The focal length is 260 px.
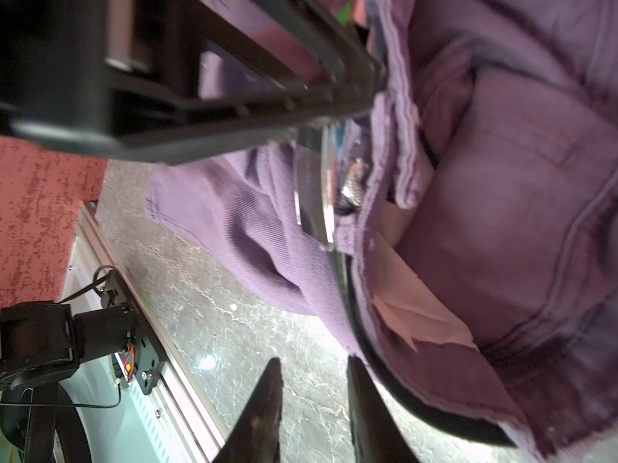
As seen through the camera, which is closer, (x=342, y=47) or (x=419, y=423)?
(x=342, y=47)

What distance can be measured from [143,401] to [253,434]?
1.486ft

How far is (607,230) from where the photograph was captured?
11.5 cm

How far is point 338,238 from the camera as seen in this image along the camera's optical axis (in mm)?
102

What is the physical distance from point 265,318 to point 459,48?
251 millimetres

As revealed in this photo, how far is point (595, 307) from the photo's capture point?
12.0cm

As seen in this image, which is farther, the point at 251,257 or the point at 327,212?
the point at 251,257

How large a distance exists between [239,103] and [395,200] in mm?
62

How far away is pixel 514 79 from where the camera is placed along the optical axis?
0.125m

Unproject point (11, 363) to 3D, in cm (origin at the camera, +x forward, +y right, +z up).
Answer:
(28.3, -31.7, -13.1)

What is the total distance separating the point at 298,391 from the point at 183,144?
0.777ft

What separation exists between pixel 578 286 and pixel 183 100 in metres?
0.178

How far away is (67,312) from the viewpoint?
0.360 m

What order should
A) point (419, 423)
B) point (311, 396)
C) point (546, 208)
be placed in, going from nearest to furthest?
point (546, 208) < point (419, 423) < point (311, 396)

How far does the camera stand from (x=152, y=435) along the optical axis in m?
0.381

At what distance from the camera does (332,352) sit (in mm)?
223

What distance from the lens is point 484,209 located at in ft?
0.447

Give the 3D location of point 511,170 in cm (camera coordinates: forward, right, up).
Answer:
(12.8, 10.1, 2.9)

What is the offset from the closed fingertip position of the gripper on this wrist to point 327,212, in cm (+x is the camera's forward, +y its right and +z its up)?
(0.9, 0.6, 5.7)

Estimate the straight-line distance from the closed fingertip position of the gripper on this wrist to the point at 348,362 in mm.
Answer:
14

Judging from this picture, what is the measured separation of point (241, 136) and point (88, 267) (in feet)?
2.135

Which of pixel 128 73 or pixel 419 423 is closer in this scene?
pixel 128 73

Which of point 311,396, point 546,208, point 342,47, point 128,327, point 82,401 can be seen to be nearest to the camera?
point 342,47

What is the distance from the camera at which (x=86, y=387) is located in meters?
0.519

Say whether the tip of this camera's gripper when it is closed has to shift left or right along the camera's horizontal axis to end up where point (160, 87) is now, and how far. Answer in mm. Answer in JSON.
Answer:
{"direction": "left", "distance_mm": 38}

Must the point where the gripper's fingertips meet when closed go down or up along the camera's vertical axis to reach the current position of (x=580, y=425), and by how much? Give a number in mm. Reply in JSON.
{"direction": "down", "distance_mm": 24}

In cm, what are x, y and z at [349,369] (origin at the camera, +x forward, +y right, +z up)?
(8.8, 1.4, -4.3)
